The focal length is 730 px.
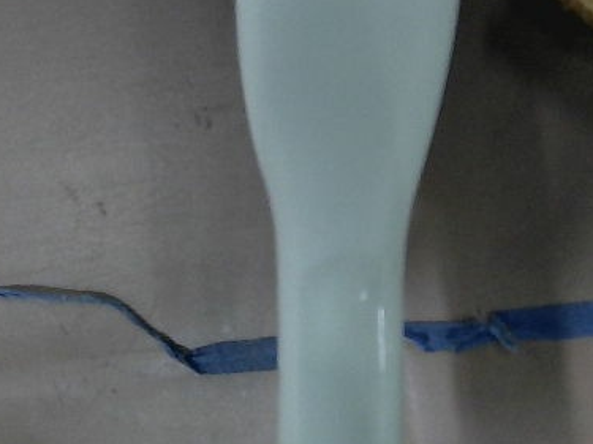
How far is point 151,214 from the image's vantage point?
0.200 metres

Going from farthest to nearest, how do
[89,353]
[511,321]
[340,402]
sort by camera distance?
[89,353] > [511,321] > [340,402]

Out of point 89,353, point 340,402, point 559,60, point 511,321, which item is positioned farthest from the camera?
point 89,353

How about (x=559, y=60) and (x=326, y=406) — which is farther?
(x=559, y=60)

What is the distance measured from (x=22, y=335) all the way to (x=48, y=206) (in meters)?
0.043

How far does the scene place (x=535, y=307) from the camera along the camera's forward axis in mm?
189

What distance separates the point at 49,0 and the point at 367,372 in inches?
4.97

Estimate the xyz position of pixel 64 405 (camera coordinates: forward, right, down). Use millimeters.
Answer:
(224, -72, 57)

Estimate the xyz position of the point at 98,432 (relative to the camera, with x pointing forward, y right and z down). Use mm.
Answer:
(224, -61, 65)

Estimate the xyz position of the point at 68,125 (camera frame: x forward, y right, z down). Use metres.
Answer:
(0.196, -0.061, -0.026)

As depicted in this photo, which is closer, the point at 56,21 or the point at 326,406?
the point at 326,406

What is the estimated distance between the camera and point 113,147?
19.6cm

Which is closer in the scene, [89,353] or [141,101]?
[141,101]

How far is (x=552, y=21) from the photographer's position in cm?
16.9

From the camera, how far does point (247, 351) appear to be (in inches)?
8.16

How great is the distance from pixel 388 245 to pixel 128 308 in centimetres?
10.4

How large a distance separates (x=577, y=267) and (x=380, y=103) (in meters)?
0.088

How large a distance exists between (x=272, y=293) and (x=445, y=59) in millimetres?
92

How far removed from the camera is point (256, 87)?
0.129 meters

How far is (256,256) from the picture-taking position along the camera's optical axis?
0.651ft

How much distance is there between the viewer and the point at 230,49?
0.183 m

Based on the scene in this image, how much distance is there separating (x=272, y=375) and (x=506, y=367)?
0.211 feet

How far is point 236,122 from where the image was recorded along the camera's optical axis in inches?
7.41
